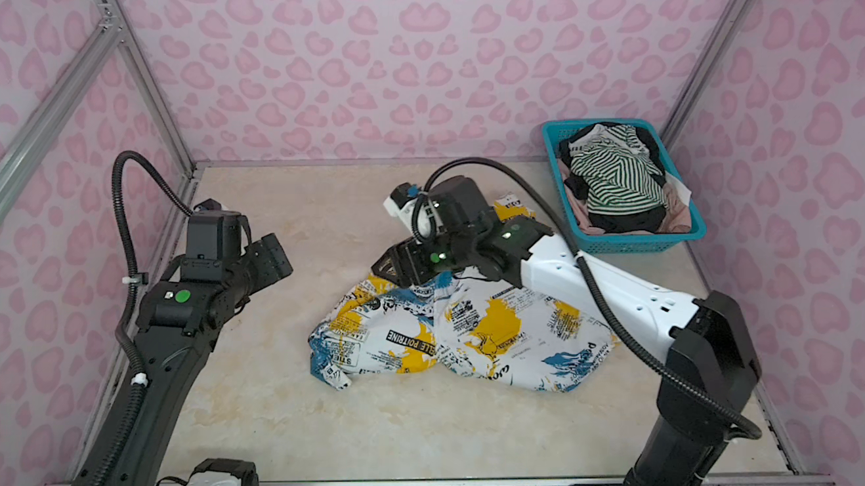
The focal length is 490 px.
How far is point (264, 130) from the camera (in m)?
1.194
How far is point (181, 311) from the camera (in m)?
0.508
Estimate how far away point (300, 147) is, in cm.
124.5
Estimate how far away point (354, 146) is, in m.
1.236
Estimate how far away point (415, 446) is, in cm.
81.5
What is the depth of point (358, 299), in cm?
94.1
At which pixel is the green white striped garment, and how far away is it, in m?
(617, 170), 1.001 m
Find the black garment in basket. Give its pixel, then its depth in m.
(643, 220), 0.979 m
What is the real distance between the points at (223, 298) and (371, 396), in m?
0.434
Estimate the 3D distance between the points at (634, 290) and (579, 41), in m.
0.683
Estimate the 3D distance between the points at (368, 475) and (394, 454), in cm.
5.1
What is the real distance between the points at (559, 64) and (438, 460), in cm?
82.0
